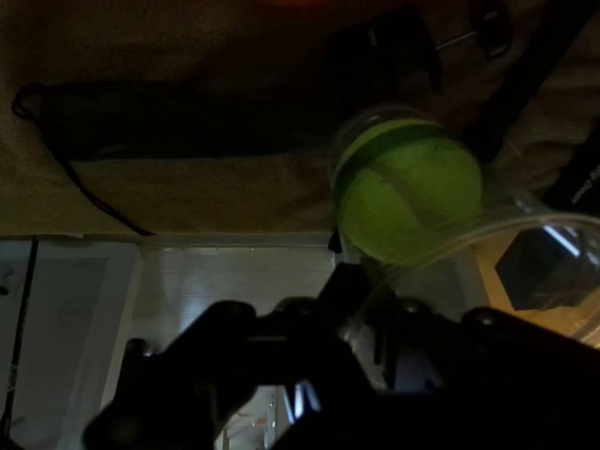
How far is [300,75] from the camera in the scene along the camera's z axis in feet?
1.235

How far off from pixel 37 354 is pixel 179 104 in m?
1.639

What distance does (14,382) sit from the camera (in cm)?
150.1

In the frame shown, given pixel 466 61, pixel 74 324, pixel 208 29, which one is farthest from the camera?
pixel 74 324

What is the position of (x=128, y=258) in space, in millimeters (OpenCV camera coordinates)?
(-747, 146, 1949)

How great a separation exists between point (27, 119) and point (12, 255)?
5.476 ft

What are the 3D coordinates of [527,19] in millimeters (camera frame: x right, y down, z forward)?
(165, -151, 348)

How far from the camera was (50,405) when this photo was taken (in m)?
1.542

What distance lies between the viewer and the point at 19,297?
1707 millimetres

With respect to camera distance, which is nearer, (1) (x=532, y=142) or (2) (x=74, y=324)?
(1) (x=532, y=142)

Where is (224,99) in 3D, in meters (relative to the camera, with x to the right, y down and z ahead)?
(-0.060, -0.098, 0.357)

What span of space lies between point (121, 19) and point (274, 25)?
0.112 m

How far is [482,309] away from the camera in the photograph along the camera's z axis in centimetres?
12.7

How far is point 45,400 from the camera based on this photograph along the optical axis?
154.5 cm

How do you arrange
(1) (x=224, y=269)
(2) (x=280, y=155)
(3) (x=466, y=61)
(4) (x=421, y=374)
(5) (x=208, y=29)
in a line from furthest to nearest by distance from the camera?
(1) (x=224, y=269)
(2) (x=280, y=155)
(3) (x=466, y=61)
(5) (x=208, y=29)
(4) (x=421, y=374)

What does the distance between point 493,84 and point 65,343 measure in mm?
1744

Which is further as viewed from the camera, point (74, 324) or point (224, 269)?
point (224, 269)

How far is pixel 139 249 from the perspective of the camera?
1878 mm

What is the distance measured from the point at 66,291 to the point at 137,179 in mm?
1571

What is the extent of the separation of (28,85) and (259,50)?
0.621 feet

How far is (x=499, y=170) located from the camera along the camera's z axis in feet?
1.546

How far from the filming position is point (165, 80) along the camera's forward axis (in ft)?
1.211
